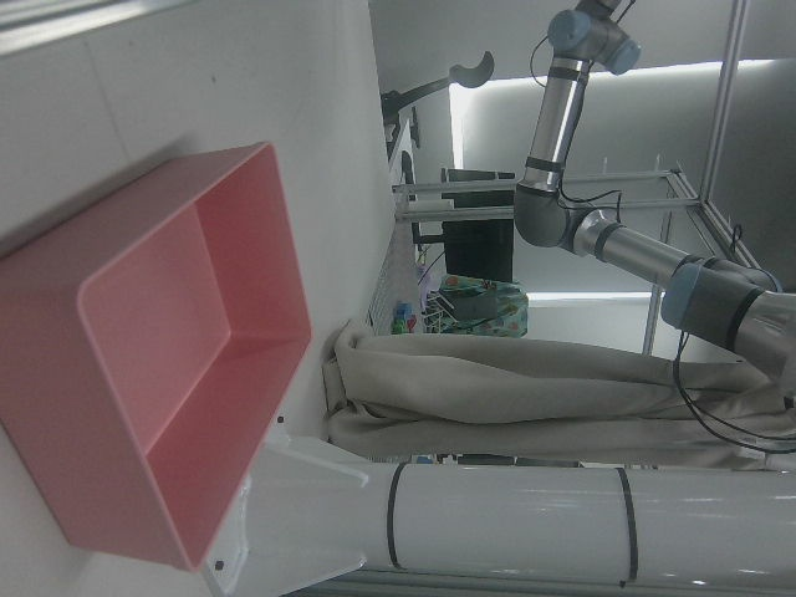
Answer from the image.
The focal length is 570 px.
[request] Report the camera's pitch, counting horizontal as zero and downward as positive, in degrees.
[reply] 10°
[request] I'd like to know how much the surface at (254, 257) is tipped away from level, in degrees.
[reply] 90°
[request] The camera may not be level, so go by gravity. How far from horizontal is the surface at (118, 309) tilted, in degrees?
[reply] 1°
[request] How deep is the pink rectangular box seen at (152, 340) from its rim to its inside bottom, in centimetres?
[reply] 10.0 centimeters
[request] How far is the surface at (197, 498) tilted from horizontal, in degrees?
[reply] 87°
